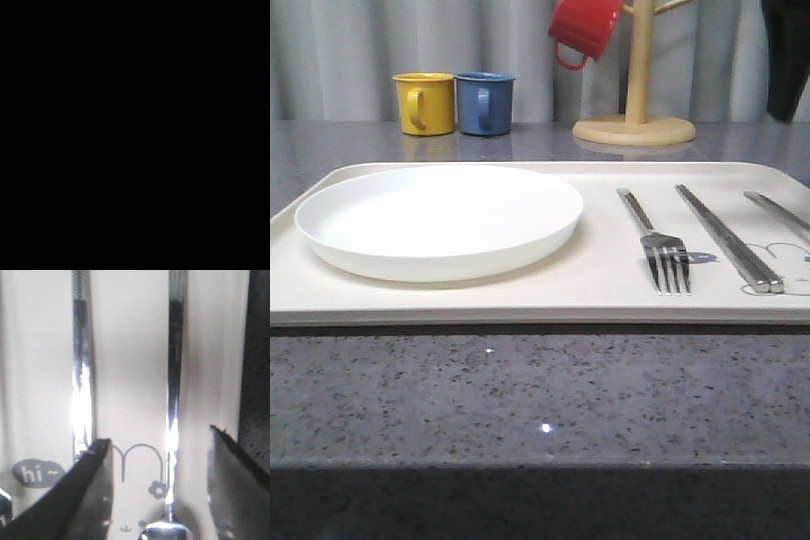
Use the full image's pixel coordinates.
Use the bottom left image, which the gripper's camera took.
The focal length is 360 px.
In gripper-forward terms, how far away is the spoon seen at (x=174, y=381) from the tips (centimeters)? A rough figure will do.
Approximately 9 cm
